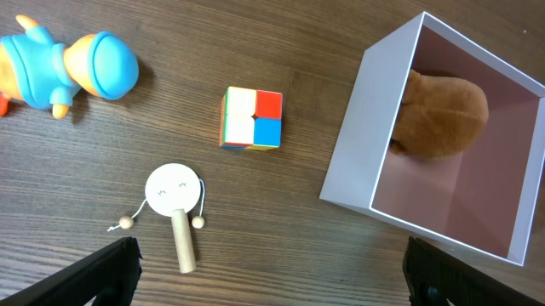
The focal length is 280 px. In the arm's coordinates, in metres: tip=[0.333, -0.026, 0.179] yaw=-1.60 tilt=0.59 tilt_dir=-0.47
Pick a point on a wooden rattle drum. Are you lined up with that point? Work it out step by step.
Wooden rattle drum: pixel (174, 191)
Spot straight below the gripper: (219, 199)
Offset right in the image ≈ -0.042 m
Offset up in the image ≈ 0.009 m
Image right, in the arm's axes = (cos(yaw), sin(yaw)) = (cos(-1.60), sin(-1.60)) = (-0.029, -1.000)
Image up, in the arm's axes = (-sin(yaw), cos(yaw)) = (1.000, -0.029)
Move = offset right · image right + offset up · image up = -0.042 · (-0.029, -1.000) + 0.009 · (1.000, -0.029) = (0.010, 0.042) m
Target = tip + move = (0.333, -0.026) + (0.010, 0.042) = (0.343, 0.016) m
Distance to move = √(0.010² + 0.042²) = 0.043 m
Lined up (within 0.02 m)? 0.043 ≥ 0.02, so no
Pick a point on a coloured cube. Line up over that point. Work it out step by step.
Coloured cube: pixel (252, 118)
Spot straight below the gripper: (219, 199)
Offset right in the image ≈ 0.023 m
Offset up in the image ≈ 0.076 m
Image right, in the arm's axes = (cos(yaw), sin(yaw)) = (cos(-1.60), sin(-1.60)) = (-0.029, -1.000)
Image up, in the arm's axes = (-sin(yaw), cos(yaw)) = (1.000, -0.029)
Move = offset right · image right + offset up · image up = 0.023 · (-0.029, -1.000) + 0.076 · (1.000, -0.029) = (0.075, -0.025) m
Target = tip + move = (0.333, -0.026) + (0.075, -0.025) = (0.408, -0.051) m
Distance to move = √(0.075² + (-0.025)²) = 0.079 m
Lined up already (within 0.02 m)? 0.079 ≥ 0.02, so no
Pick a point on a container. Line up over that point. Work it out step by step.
Container: pixel (364, 127)
Spot straight below the gripper: (219, 199)
Offset right in the image ≈ 0.139 m
Offset up in the image ≈ 0.074 m
Image right, in the arm's axes = (cos(yaw), sin(yaw)) = (cos(-1.60), sin(-1.60)) = (-0.029, -1.000)
Image up, in the arm's axes = (-sin(yaw), cos(yaw)) = (1.000, -0.029)
Move = offset right · image right + offset up · image up = 0.139 · (-0.029, -1.000) + 0.074 · (1.000, -0.029) = (0.070, -0.141) m
Target = tip + move = (0.333, -0.026) + (0.070, -0.141) = (0.403, -0.167) m
Distance to move = √(0.070² + (-0.141)²) = 0.157 m
Lined up already (within 0.02 m)? 0.157 ≥ 0.02, so no
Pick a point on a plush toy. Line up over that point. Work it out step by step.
Plush toy: pixel (438, 115)
Spot straight below the gripper: (219, 199)
Offset right in the image ≈ 0.209 m
Offset up in the image ≈ 0.088 m
Image right, in the arm's axes = (cos(yaw), sin(yaw)) = (cos(-1.60), sin(-1.60)) = (-0.029, -1.000)
Image up, in the arm's axes = (-sin(yaw), cos(yaw)) = (1.000, -0.029)
Move = offset right · image right + offset up · image up = 0.209 · (-0.029, -1.000) + 0.088 · (1.000, -0.029) = (0.082, -0.212) m
Target = tip + move = (0.333, -0.026) + (0.082, -0.212) = (0.415, -0.238) m
Distance to move = √(0.082² + (-0.212)²) = 0.227 m
Lined up already (within 0.02 m)? 0.227 ≥ 0.02, so no
